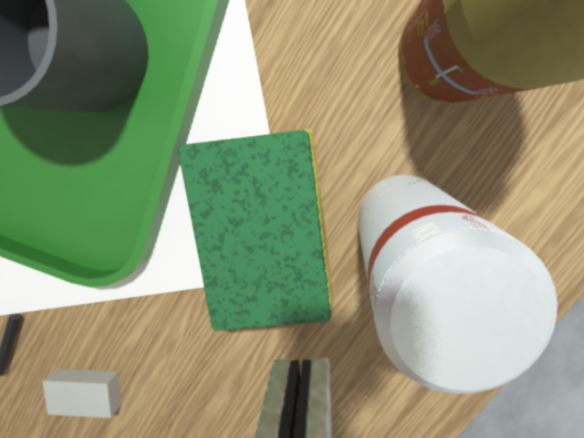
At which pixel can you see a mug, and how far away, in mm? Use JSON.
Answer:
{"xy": [15, 45], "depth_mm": 228}

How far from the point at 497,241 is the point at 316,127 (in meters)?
0.15

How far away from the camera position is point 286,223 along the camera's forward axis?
208 mm

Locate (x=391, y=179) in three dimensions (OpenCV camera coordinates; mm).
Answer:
(56, -22, 225)

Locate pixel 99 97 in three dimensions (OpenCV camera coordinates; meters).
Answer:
(-0.097, -0.062, 0.213)

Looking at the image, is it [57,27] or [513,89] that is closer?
[513,89]

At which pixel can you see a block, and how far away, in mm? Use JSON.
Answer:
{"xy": [82, 392], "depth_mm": 281}

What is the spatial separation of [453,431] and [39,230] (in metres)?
0.30

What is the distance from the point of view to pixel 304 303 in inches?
8.55

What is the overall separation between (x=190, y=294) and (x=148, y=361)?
0.197 ft

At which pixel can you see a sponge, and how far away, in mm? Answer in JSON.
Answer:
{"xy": [259, 229], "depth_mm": 211}

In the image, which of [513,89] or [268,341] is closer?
[513,89]

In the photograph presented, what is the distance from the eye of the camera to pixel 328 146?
0.24 meters

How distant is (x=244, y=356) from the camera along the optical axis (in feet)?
0.91

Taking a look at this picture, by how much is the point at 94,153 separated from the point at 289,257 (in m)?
0.14

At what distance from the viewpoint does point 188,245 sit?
0.26 meters

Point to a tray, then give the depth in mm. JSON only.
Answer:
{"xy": [78, 162], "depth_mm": 254}

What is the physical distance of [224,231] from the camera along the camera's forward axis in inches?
8.39

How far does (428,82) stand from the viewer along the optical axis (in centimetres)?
18.4

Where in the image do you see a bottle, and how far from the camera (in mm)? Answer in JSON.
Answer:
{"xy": [517, 44], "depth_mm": 100}

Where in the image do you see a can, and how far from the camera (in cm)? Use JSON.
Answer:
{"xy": [451, 289], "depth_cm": 11.2}

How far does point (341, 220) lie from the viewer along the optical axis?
0.814ft
